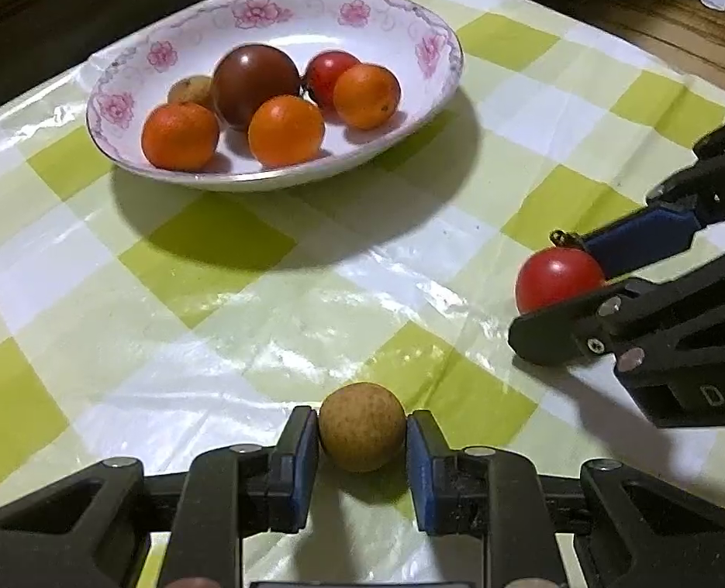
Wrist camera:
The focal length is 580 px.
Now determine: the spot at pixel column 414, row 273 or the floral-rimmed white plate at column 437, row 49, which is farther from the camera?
floral-rimmed white plate at column 437, row 49
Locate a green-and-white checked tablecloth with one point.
column 6, row 307
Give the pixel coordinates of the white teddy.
Not in frame
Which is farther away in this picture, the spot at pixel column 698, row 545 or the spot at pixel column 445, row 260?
spot at pixel column 445, row 260
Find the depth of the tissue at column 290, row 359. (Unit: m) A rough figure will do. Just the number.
Not in this picture
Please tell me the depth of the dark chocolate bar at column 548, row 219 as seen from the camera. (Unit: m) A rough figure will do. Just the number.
Not in the image
